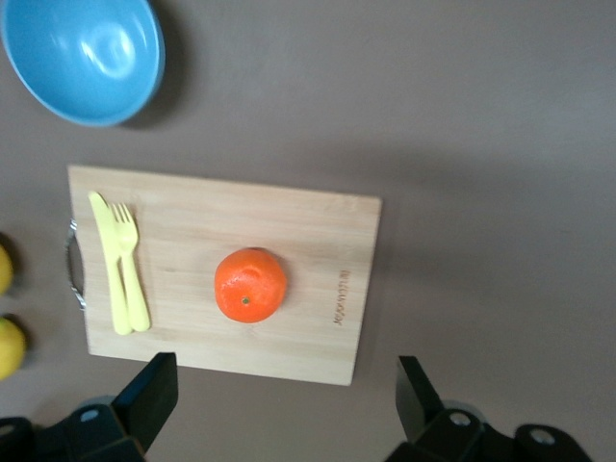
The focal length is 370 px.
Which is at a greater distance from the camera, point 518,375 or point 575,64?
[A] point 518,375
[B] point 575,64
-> A
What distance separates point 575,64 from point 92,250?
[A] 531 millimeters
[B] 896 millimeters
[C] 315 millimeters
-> A
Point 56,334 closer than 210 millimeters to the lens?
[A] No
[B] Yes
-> A
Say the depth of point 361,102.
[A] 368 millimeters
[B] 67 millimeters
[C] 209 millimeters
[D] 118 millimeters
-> A
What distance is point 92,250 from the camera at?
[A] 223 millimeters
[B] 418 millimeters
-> B
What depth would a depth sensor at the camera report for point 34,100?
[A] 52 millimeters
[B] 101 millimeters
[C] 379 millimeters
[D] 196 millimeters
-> C
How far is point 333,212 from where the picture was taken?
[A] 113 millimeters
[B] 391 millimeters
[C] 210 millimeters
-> B
